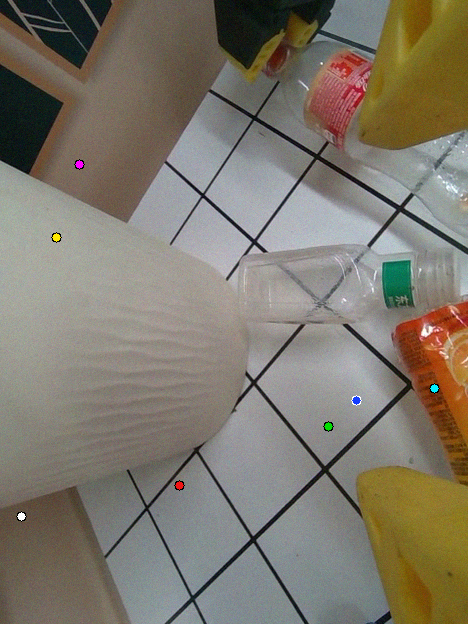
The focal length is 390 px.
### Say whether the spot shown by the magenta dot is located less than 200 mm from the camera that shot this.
nope

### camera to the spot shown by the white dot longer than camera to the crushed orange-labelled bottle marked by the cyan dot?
yep

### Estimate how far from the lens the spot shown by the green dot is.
Estimated at 323 mm.

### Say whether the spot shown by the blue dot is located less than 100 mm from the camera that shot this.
nope

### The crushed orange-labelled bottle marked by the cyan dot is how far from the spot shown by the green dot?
roughly 114 mm

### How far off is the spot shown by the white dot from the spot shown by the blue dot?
My estimate is 443 mm.

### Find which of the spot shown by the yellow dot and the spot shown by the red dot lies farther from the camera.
The spot shown by the red dot is deeper.

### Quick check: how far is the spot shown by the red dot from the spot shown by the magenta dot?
It comes to 415 mm.

